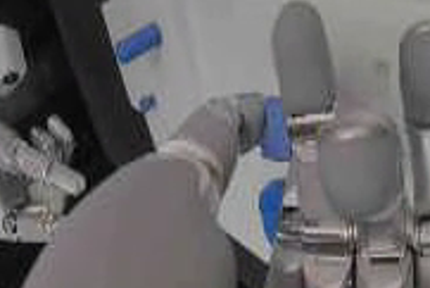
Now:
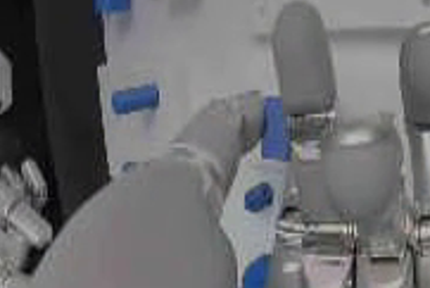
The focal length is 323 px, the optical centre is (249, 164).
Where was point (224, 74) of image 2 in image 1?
[220, 10]
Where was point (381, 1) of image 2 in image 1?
out of view
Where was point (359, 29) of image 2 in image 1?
out of view
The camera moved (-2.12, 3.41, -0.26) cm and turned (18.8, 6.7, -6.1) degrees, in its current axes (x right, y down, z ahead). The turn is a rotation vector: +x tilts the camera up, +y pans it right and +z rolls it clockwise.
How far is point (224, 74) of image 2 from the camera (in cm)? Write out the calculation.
In image 1: (220, 10)
Lens distortion: too large to triangulate
Depth ≈ 21.5 cm
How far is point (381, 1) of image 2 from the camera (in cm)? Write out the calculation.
In image 1: out of view, so can't triangulate
Depth ≈ 13.5 cm
